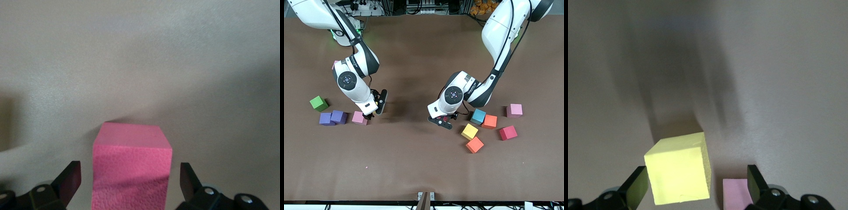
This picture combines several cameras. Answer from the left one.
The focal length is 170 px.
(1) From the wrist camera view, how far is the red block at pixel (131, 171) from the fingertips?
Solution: About 0.038 metres.
